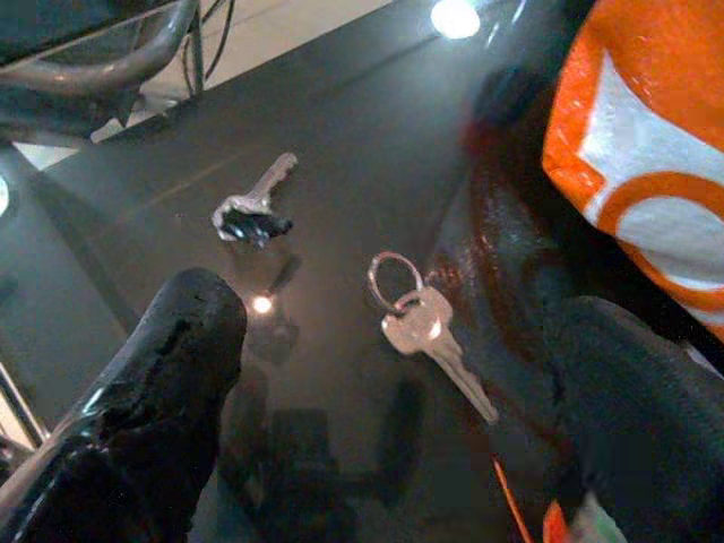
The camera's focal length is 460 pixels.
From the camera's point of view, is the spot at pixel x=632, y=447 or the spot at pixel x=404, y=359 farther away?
The spot at pixel x=404, y=359
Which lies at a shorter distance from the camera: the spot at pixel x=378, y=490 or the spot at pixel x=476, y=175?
The spot at pixel x=378, y=490
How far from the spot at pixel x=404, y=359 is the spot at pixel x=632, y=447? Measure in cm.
Around 10.0 cm
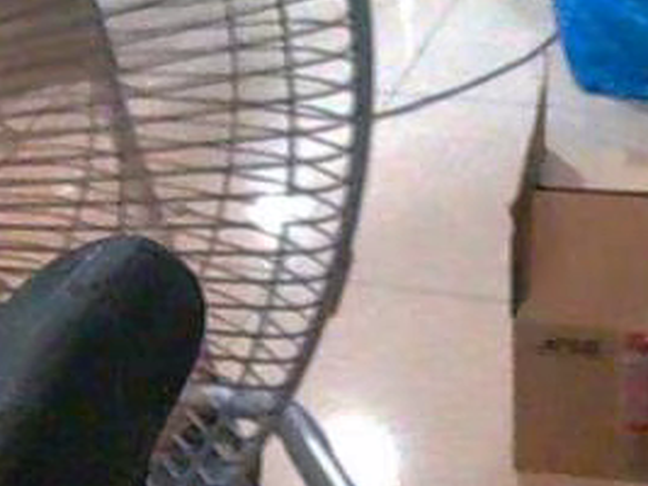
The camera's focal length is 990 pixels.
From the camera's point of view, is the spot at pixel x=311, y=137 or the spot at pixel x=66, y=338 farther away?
The spot at pixel x=311, y=137
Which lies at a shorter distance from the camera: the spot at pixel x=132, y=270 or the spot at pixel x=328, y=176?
The spot at pixel x=132, y=270
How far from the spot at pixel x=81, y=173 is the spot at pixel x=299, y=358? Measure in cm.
Around 9.9 cm
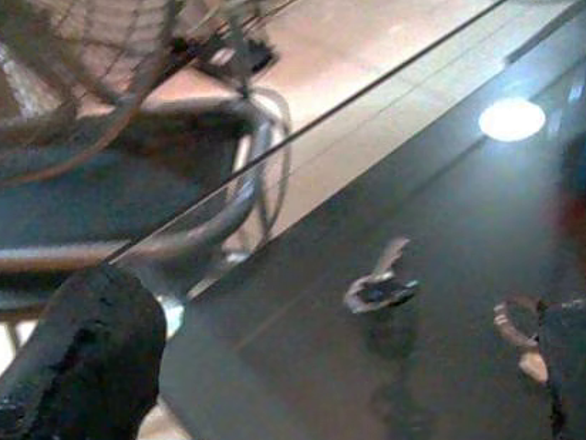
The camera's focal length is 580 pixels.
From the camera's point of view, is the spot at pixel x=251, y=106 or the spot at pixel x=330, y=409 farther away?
The spot at pixel x=251, y=106
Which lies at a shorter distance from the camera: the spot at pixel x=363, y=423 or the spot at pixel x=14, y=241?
The spot at pixel x=363, y=423
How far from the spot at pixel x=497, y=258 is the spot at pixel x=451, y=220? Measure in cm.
Around 3.2 cm
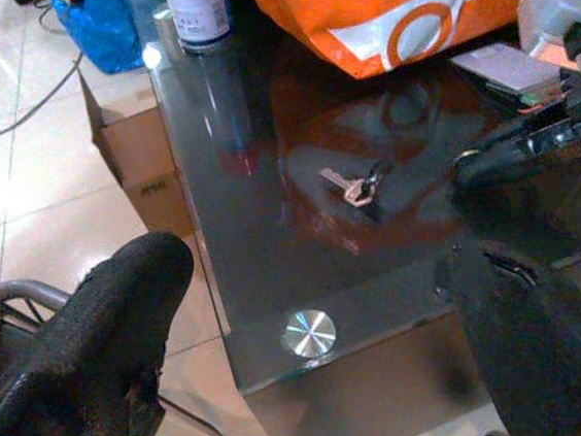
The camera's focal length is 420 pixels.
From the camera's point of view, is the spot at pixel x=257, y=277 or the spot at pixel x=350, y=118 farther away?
The spot at pixel x=350, y=118
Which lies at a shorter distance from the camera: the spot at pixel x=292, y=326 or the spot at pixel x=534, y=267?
The spot at pixel x=534, y=267
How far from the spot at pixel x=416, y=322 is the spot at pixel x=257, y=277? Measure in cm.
Around 10.2 cm
